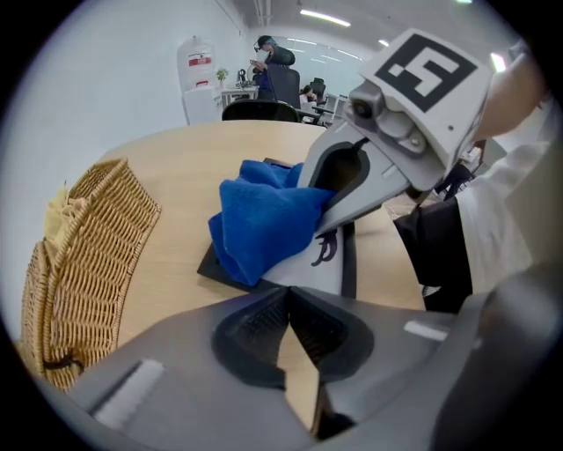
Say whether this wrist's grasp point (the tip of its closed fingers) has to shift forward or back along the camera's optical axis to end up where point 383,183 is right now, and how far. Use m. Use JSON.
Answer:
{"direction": "back", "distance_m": 0.027}

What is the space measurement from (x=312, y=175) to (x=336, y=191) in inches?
1.35

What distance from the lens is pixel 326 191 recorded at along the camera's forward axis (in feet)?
0.392

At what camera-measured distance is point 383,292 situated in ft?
0.414

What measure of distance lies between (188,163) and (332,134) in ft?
0.838

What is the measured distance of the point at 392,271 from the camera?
0.462 ft

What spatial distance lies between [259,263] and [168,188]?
0.206 meters

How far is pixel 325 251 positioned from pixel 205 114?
1565 mm

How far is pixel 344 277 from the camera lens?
126mm

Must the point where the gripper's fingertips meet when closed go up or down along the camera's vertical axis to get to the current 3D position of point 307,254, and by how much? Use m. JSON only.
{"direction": "up", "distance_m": 0.023}

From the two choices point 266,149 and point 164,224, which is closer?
point 164,224

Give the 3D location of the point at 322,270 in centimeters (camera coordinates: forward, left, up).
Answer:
(12.9, -4.1, -4.6)

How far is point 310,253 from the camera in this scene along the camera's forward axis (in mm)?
138

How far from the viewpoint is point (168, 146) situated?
0.833 feet

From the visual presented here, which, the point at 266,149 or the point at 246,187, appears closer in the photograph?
the point at 246,187

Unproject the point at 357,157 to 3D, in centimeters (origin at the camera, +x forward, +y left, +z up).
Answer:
(10.3, -6.8, 6.2)

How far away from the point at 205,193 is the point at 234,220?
123 millimetres

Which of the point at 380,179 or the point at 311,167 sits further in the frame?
the point at 311,167

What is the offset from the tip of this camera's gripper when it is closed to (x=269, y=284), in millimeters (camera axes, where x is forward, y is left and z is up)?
(10, 20, -3)

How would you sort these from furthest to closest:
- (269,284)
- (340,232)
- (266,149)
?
(266,149)
(340,232)
(269,284)

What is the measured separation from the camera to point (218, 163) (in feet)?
0.714

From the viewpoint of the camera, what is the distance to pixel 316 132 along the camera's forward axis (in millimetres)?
357

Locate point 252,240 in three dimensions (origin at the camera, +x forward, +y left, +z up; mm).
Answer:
(95, 21, -10)

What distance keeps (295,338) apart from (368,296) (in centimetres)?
9.0

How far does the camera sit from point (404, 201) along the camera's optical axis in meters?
1.299

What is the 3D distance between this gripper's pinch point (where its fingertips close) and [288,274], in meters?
0.015

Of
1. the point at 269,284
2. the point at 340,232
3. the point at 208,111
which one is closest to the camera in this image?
the point at 269,284
